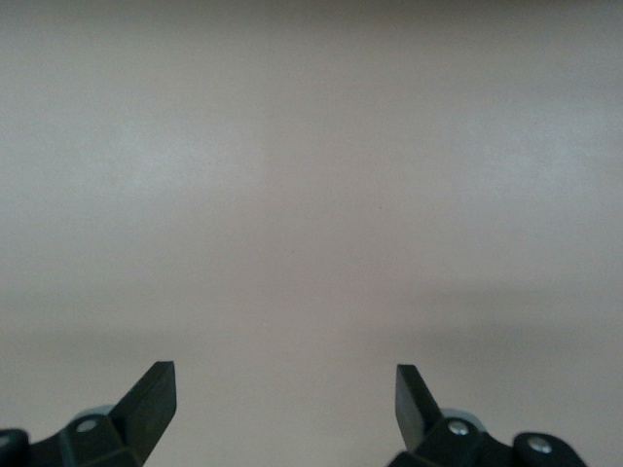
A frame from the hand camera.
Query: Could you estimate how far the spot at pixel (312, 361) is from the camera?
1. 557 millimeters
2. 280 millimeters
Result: 1
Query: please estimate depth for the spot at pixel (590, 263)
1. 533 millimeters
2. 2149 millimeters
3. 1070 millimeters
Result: 1
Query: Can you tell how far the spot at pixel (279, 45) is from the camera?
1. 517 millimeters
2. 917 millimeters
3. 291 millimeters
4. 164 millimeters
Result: 1
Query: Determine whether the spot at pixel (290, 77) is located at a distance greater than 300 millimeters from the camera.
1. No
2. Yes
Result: 2
